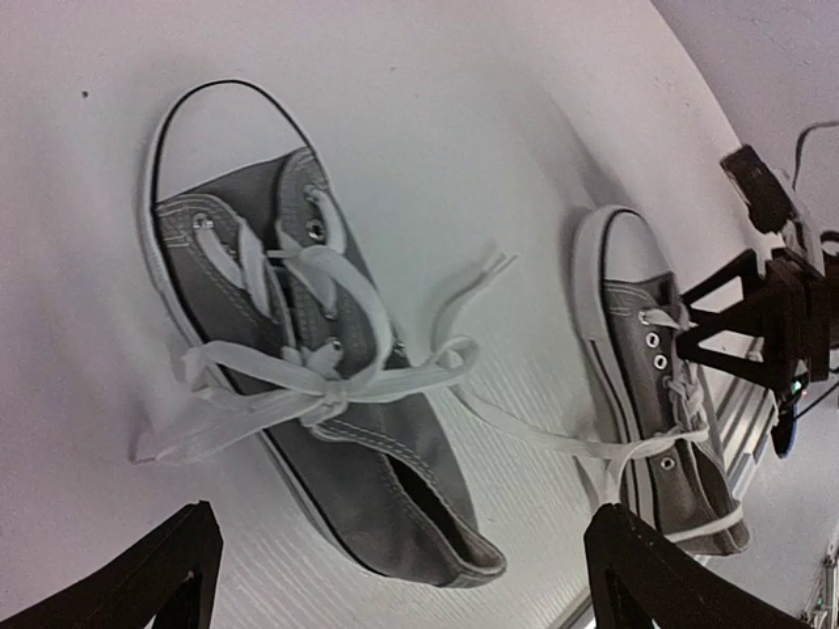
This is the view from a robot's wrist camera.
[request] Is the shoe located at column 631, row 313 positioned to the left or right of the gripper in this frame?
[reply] I'm going with right.
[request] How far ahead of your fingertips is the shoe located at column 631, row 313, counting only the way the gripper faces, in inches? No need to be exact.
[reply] Approximately 6 inches.
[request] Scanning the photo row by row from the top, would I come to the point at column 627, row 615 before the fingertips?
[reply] No.
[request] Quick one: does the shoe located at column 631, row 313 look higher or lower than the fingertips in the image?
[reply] The shoe located at column 631, row 313 is higher in the image.
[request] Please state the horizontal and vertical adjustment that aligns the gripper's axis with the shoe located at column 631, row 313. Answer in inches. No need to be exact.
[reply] It's 5 inches to the right and 1 inch down in the gripper's frame.
